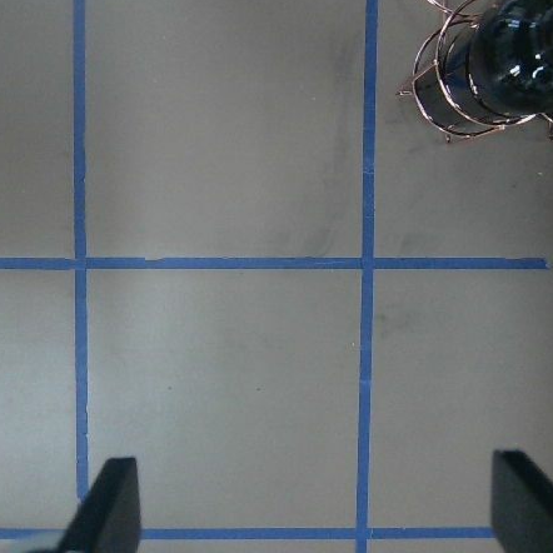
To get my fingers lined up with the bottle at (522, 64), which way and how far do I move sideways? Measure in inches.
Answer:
5.0in right
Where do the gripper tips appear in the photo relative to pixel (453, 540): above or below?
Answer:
above
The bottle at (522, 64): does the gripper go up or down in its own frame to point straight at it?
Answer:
up
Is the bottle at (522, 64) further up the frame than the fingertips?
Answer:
yes
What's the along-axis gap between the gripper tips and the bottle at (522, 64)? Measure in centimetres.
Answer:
about 16.8cm
